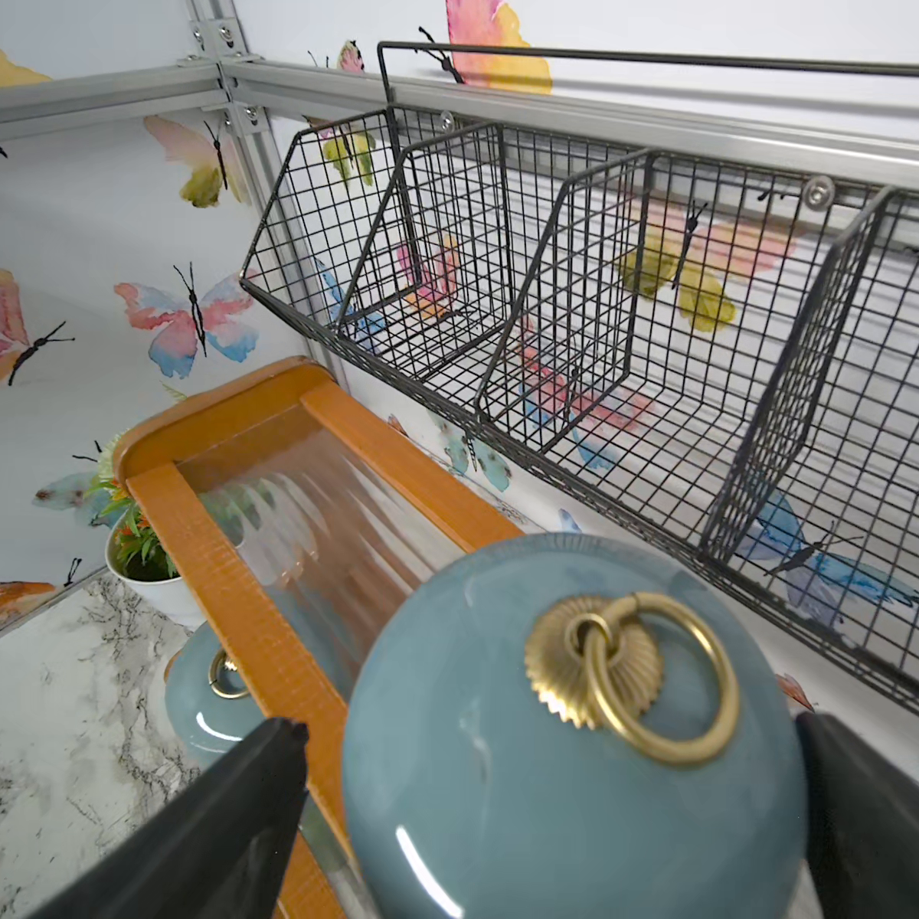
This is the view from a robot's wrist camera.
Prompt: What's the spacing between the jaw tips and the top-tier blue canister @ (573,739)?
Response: 2.7 cm

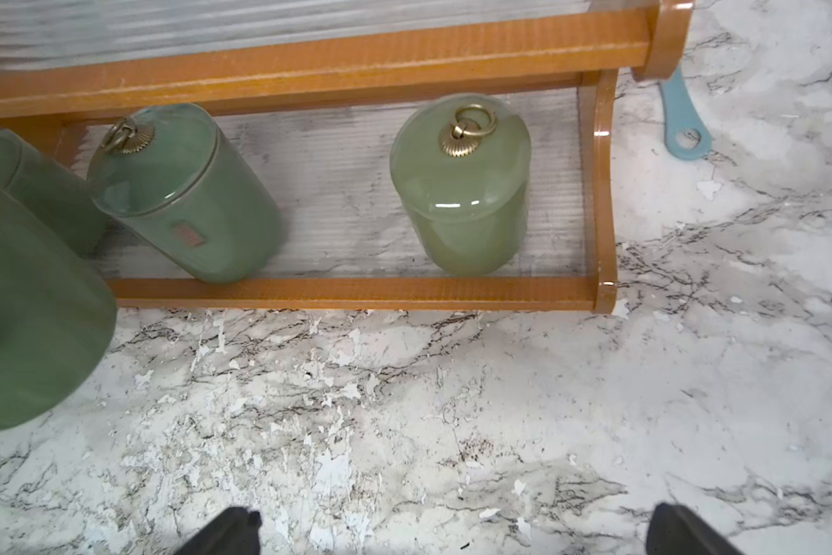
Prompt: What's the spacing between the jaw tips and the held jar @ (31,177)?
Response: 35.5 cm

